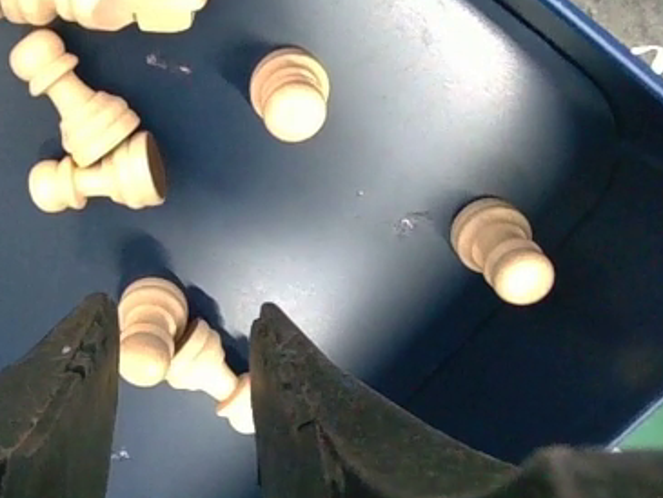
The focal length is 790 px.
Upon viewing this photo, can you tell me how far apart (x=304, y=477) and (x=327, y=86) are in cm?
9.8

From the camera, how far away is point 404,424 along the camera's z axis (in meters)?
0.09

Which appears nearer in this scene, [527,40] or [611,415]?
[611,415]

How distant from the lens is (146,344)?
0.525ft

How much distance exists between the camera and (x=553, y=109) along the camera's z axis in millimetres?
173

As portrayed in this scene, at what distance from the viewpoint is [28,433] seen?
0.08 metres

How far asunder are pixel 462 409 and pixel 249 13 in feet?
0.31

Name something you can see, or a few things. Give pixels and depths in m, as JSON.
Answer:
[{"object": "dark blue tray", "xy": [600, 53], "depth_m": 0.117}]

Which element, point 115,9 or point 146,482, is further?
point 146,482

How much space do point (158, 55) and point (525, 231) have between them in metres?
0.09

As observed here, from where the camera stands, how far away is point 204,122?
6.51 inches

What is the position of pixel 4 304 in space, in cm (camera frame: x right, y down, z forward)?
(-7.7, 1.3, 17.6)

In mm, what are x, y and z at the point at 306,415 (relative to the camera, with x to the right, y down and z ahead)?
(-3, 19, 90)

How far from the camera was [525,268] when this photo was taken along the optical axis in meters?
0.16

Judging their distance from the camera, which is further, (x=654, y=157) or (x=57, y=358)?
(x=654, y=157)

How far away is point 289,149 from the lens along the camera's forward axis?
0.557ft

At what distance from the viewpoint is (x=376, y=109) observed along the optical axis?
0.553ft

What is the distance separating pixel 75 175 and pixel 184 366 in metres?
0.05
